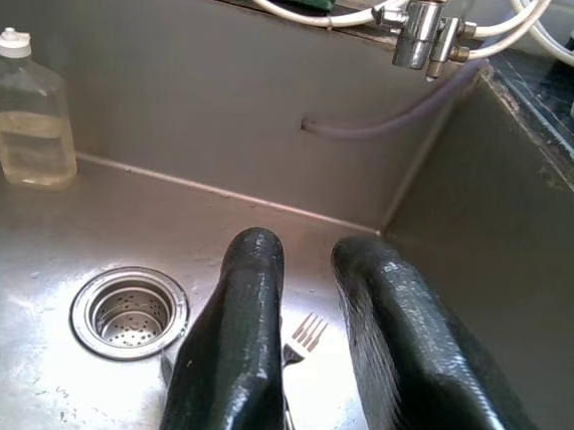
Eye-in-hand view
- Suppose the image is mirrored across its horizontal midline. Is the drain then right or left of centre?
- left
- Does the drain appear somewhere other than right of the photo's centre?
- yes
